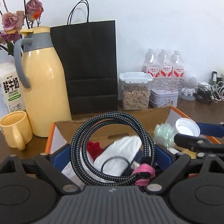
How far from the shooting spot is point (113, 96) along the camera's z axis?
0.513m

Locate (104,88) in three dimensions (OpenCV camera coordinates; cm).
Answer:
(-2.5, -8.3, 50.1)

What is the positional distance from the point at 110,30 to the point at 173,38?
32.4 centimetres

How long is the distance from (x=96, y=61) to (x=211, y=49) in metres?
0.617

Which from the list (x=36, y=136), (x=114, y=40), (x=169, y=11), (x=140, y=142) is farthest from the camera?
(x=169, y=11)

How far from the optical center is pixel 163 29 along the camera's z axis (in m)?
0.530

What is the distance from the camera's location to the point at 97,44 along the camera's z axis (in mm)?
436

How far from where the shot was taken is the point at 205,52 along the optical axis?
0.588 meters

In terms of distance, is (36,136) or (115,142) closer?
(115,142)

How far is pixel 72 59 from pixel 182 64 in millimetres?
464

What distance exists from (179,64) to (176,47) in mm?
88

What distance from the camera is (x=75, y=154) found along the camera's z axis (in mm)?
135

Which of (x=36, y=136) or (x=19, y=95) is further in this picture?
(x=19, y=95)

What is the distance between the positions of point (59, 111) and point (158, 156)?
33.0 cm

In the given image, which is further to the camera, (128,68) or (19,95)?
(128,68)

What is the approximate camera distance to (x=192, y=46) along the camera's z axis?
0.571 metres

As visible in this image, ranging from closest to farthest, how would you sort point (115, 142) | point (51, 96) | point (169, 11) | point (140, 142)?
point (140, 142) < point (115, 142) < point (51, 96) < point (169, 11)

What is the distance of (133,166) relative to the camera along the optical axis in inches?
8.46

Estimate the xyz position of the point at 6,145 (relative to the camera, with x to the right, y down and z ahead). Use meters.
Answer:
(-0.326, 0.104, 0.348)

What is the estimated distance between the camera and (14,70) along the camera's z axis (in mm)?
394

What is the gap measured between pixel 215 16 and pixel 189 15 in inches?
8.00

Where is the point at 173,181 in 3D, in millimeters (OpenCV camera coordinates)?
(32, 37, 64)

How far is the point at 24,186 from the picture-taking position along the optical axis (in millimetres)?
53
